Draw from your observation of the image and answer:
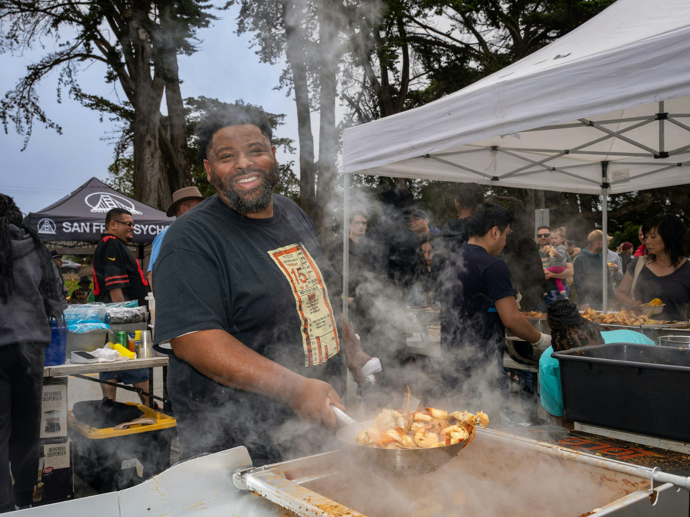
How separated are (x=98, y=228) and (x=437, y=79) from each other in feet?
34.7

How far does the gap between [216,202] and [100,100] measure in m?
16.0

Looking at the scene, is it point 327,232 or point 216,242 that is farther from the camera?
point 327,232

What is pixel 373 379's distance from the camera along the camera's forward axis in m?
1.94

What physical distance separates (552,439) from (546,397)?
0.56m

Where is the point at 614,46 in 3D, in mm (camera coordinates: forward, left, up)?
(2627, -1457, 1150)

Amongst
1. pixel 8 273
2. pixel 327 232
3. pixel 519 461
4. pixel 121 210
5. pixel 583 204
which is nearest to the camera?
pixel 519 461

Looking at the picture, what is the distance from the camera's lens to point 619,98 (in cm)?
251

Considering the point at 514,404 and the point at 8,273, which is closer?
the point at 8,273

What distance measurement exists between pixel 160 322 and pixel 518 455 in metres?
1.08

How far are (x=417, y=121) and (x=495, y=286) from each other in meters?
1.45

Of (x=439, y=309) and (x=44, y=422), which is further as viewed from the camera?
(x=439, y=309)

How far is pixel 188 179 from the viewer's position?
11.7 meters

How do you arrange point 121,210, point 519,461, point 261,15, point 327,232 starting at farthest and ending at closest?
point 327,232 → point 121,210 → point 261,15 → point 519,461

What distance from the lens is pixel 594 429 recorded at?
5.74ft

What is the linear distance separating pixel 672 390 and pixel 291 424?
1.21m

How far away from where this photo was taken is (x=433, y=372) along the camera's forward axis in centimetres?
411

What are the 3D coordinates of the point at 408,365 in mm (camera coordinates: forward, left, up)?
(4359, -574, -968)

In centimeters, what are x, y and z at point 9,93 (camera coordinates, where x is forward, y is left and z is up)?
(1145, 796, 393)

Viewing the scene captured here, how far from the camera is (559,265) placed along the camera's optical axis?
5740 millimetres

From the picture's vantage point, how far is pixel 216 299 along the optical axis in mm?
1426

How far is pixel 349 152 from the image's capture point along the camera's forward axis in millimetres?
4258

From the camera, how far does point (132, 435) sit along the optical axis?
3.35 meters
